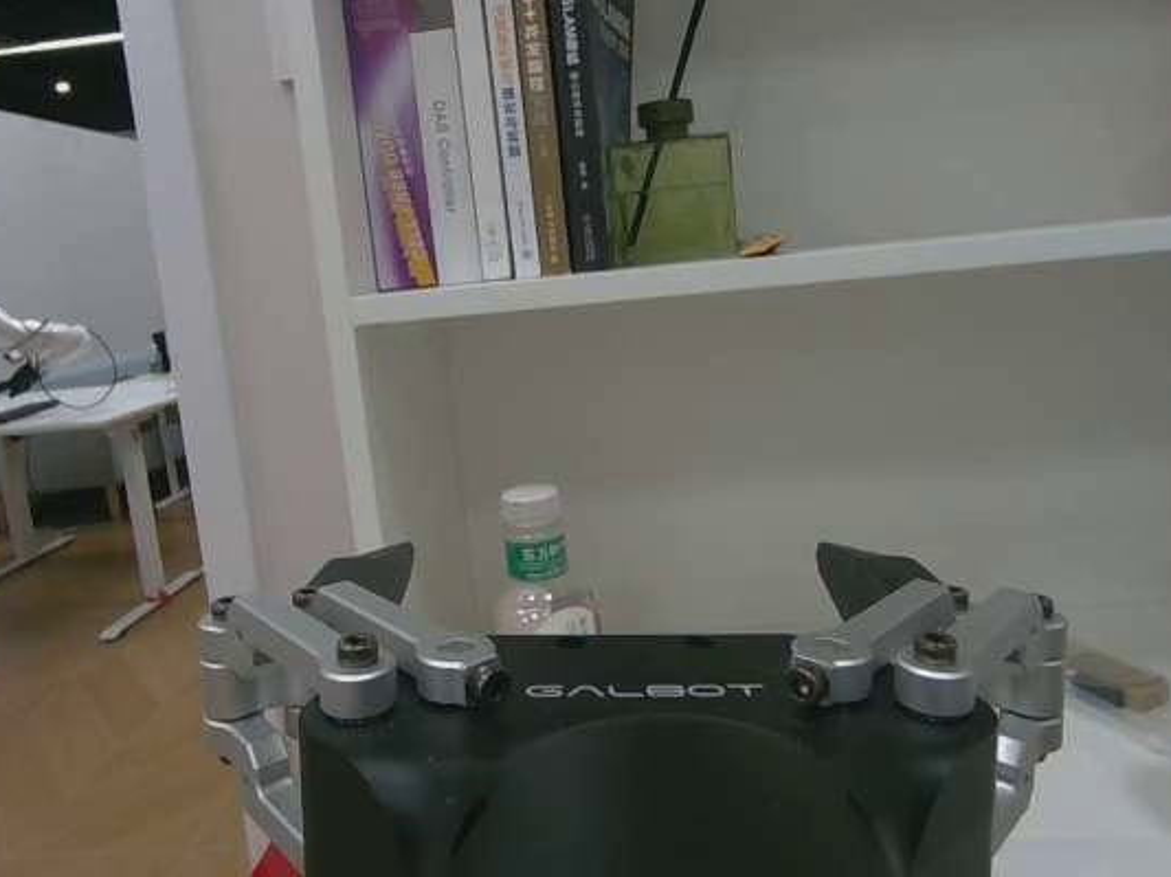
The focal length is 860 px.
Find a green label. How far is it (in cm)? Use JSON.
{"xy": [532, 559], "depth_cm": 57.2}
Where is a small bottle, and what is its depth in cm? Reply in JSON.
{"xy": [541, 603], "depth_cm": 57.2}
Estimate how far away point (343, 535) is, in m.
0.82
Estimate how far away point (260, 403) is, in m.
0.82
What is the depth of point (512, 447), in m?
0.79
